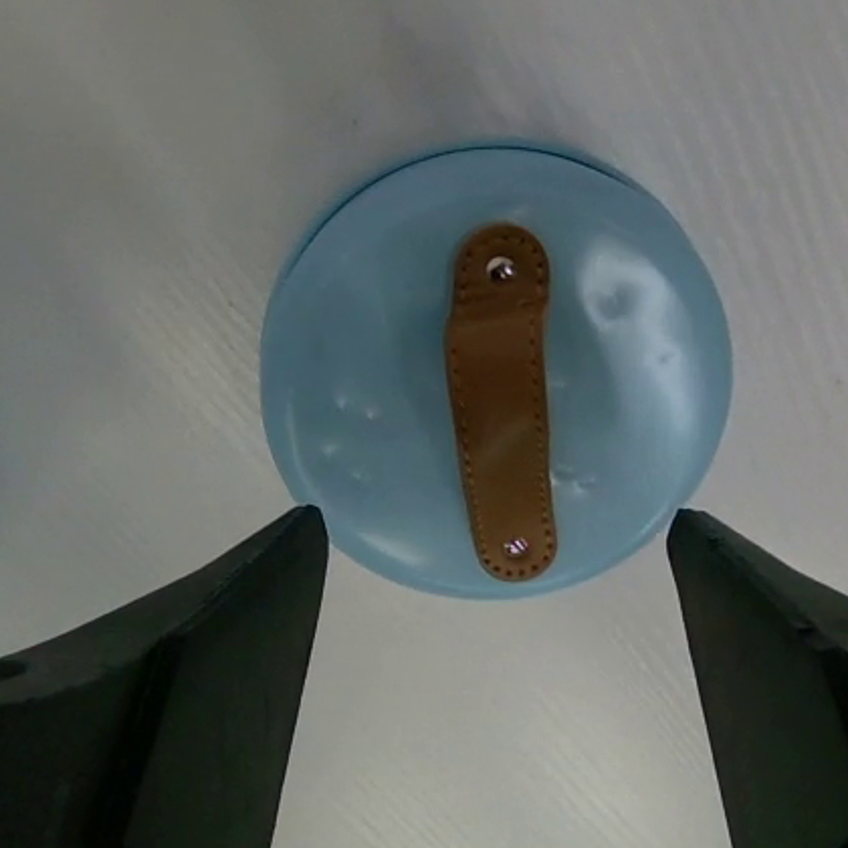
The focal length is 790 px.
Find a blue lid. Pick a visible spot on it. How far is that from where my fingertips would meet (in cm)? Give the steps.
Where the fingertips would meet: pixel (503, 529), depth ~ 14.9 cm
Blue lid: pixel (639, 348), depth ~ 16.8 cm
Forward = object depth - fingertip depth = 16.8 - 14.9 = 1.9 cm
Right of the fingertips ~ 2.9 cm
Down from the fingertips ~ -3.6 cm
Distance = sqrt(forward**2 + right**2 + down**2) = sqrt(1.9**2 + 2.9**2 + (-3.6)**2) = 5.0 cm
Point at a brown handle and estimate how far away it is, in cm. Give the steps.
Pixel: (503, 269)
Edges: (452, 404), (547, 401)
Apparent size = sqrt((547 - 452)**2 + (404 - 401)**2) = 95 px
Actual size ~ 1.9 cm
Depth = focal length * actual size / apparent size = 790 * 1.9 / 95 = 15.8 cm
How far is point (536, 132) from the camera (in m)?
0.167
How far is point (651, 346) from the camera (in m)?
0.169
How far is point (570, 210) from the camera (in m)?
0.156
